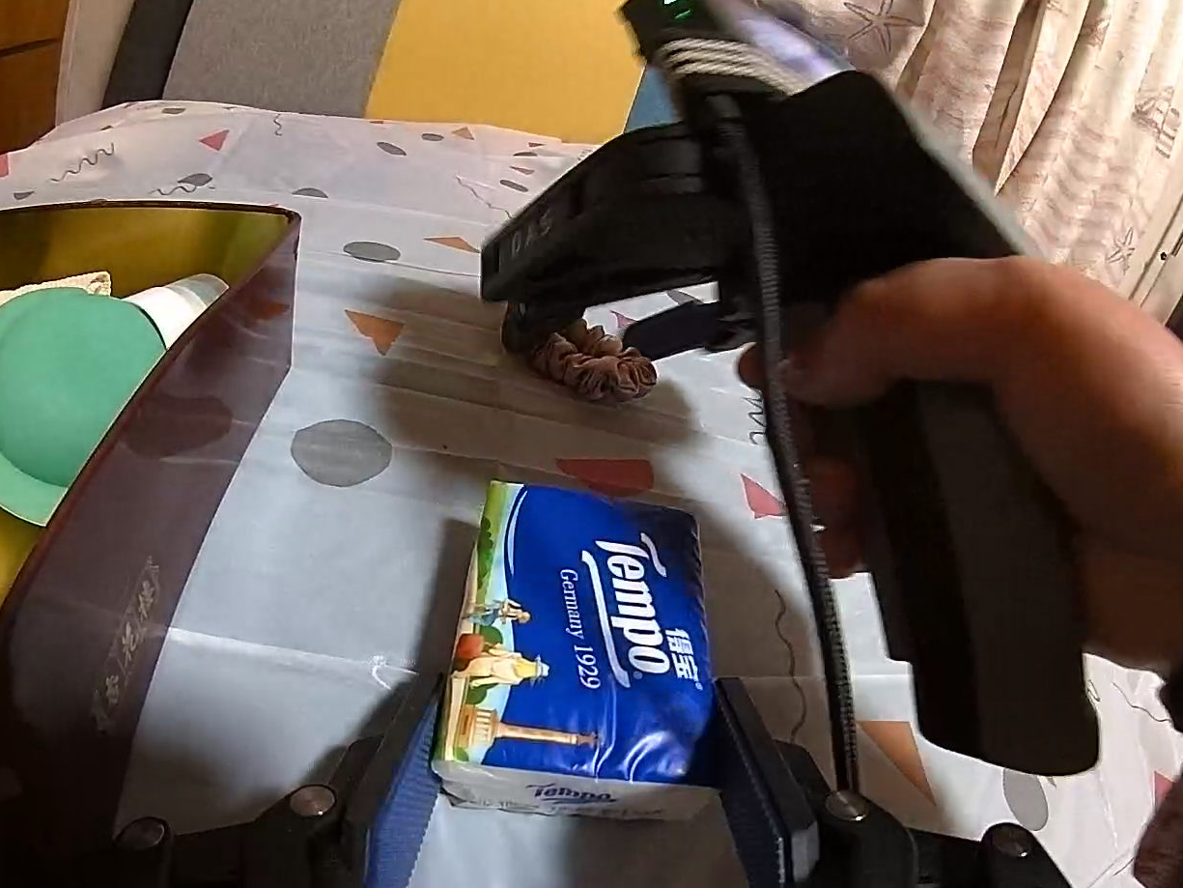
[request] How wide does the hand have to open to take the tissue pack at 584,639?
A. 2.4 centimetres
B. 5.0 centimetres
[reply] B
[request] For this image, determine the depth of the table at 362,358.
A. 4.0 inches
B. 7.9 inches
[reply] B
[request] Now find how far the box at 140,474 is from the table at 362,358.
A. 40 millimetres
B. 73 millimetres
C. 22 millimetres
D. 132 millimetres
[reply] D
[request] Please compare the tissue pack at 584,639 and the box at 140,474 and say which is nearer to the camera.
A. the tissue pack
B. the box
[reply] B
